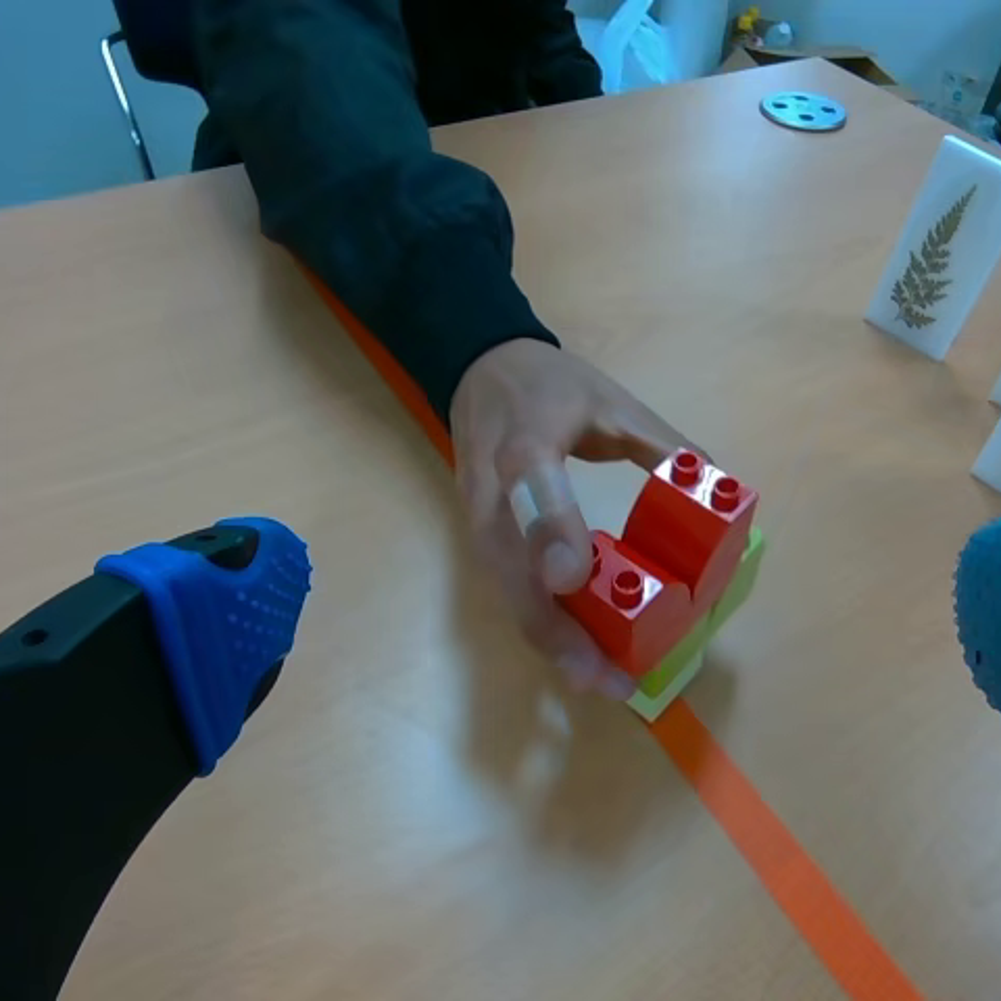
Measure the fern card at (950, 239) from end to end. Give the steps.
True size ≈ 11.1 cm
Edge pixels: (900, 338), (994, 156)
Size in the image = √((994 − 900)² + (338 − 156)²) = 205 px
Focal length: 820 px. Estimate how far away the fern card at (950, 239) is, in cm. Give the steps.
Depth = focal length × true size / size in the image = 820 × 11.1 / 205 = 44.4 cm
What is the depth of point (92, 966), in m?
0.25
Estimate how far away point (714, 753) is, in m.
0.31
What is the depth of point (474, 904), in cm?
26.9
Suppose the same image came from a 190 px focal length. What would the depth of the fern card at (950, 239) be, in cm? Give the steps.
Depth = focal length × true size / size in the image = 190 × 11.1 / 205 = 10.3 cm
